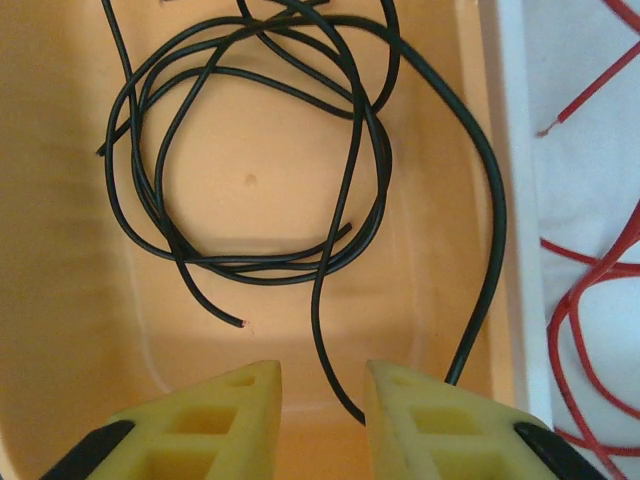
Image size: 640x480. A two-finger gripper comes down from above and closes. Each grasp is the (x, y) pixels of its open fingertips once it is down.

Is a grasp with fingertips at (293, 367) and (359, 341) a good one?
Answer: Yes

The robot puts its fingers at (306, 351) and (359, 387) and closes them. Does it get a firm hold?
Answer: No

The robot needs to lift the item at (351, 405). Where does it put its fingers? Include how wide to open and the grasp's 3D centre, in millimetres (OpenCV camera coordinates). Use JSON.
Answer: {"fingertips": [[305, 383], [360, 355]], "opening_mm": 27, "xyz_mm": [6, 56, 169]}

